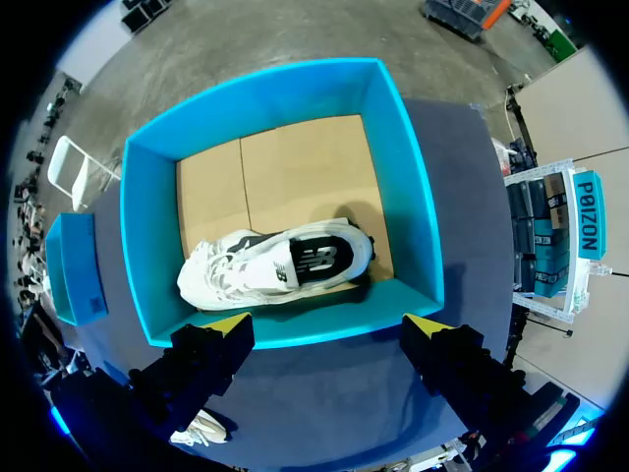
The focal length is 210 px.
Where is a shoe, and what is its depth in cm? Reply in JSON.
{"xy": [246, 280], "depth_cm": 23.0}
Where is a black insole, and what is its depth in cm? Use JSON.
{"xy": [319, 258], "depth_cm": 27.2}
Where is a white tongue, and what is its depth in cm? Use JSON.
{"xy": [269, 270], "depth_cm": 22.2}
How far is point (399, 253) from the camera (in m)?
0.28
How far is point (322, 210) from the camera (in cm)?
31.6
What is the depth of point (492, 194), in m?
0.33
